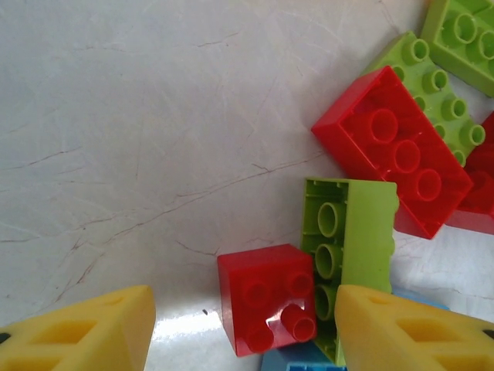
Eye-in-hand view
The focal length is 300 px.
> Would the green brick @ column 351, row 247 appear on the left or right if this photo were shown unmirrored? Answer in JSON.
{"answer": "right"}
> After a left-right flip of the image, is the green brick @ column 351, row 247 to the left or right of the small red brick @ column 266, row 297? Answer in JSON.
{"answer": "left"}
